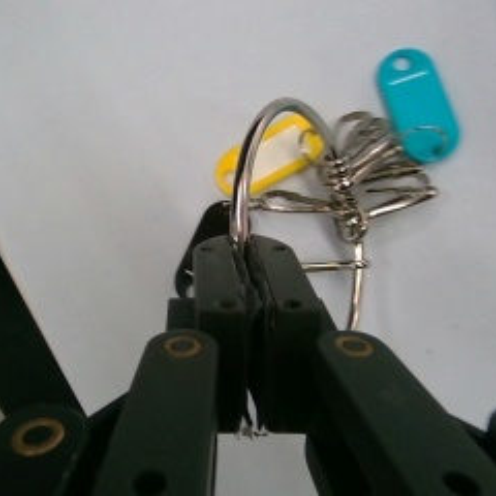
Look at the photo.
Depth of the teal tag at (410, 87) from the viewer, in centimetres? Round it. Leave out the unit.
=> 18
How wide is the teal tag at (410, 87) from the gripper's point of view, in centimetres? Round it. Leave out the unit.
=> 2
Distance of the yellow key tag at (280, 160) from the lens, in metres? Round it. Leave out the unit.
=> 0.19
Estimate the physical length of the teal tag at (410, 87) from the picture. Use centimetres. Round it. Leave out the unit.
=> 5
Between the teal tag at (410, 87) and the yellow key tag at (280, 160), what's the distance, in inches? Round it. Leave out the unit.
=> 2
